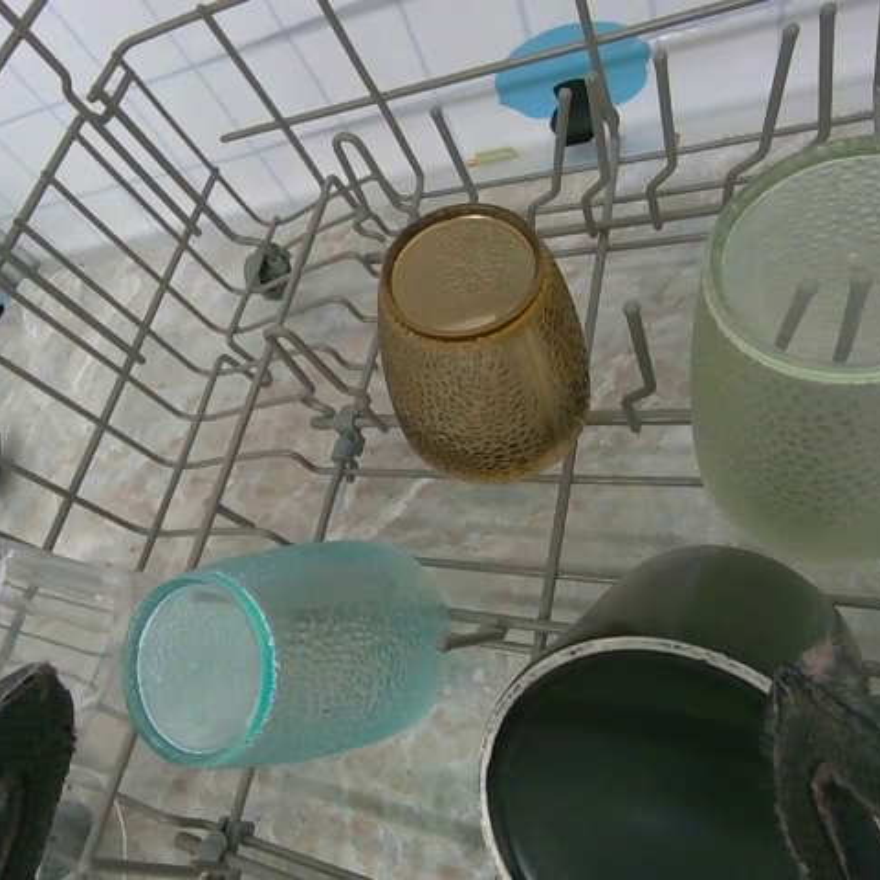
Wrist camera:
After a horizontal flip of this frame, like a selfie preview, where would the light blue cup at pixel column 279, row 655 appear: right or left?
right
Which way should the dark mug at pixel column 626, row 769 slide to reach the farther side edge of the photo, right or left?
left
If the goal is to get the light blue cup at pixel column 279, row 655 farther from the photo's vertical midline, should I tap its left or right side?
right
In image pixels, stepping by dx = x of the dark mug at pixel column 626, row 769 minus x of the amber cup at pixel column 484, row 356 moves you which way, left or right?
right
